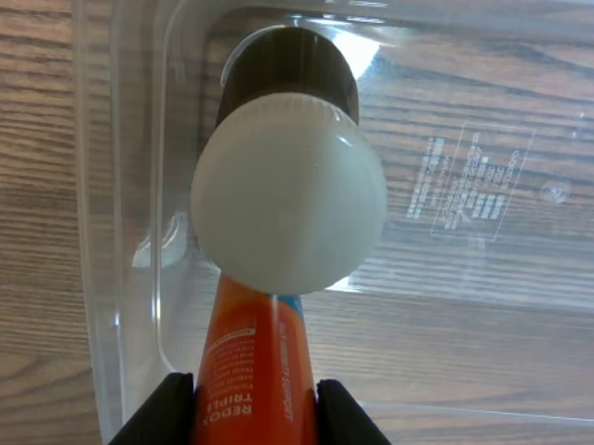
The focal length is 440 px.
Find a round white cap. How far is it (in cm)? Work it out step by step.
Location: (290, 187)
Opposite edges: (218, 127), (357, 265)
Size in the image = √((357 - 218)² + (265 - 127)²) = 196 px
Real size ≈ 2.9 cm
Depth = focal length × real size / size in the image = 440 × 2.9 / 196 = 6.5 cm
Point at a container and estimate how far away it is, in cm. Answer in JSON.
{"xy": [496, 331], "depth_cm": 21.5}
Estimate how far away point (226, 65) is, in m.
0.163
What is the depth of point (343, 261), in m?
0.066
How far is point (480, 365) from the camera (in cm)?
22.4
